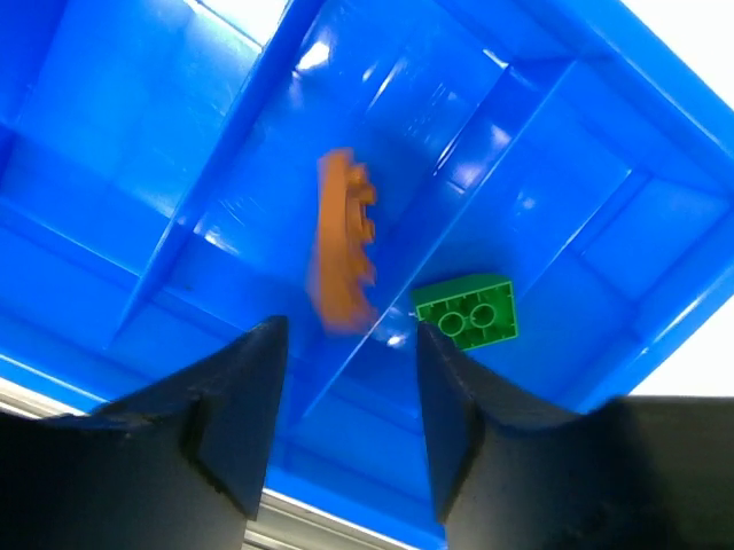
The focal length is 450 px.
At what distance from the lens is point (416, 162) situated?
20.6cm

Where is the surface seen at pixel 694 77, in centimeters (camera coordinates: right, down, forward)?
(9.1, -5.6, 12.4)

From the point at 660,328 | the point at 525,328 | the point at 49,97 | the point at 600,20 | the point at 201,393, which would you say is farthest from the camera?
the point at 525,328

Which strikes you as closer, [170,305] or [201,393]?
[201,393]

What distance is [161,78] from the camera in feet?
0.61

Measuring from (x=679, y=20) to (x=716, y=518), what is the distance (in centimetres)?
23.8

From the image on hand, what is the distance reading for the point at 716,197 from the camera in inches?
6.63

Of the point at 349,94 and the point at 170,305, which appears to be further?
the point at 170,305

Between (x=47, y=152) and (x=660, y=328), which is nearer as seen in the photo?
(x=660, y=328)

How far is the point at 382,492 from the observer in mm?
200

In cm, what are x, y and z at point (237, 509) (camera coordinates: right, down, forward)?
(-3.0, 5.3, 10.3)

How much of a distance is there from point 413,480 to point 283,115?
18.1 centimetres

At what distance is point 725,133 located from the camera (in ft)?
0.43

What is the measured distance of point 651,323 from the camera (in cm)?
16.7

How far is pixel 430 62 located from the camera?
0.19m

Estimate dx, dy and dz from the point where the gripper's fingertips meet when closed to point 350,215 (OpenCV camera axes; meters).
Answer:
(0.000, -0.041, 0.027)

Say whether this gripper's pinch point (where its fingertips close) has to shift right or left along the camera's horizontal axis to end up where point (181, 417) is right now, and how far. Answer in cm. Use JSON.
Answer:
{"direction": "left", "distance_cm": 2.4}

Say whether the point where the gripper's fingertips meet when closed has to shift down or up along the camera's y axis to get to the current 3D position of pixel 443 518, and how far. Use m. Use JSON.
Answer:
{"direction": "down", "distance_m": 0.038}

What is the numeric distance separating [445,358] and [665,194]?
15.1 centimetres

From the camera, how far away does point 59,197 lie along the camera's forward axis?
0.20 m

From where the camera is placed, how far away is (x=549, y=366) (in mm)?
203

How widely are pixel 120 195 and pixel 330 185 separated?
0.334 feet

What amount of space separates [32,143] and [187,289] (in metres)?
0.09

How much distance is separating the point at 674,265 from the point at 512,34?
0.348 feet

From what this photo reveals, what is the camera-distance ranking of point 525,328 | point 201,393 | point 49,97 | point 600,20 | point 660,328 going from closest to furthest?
point 201,393 → point 600,20 → point 660,328 → point 49,97 → point 525,328

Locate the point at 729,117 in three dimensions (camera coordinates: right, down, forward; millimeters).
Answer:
(105, -47, 129)

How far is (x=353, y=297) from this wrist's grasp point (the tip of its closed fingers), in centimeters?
3.0
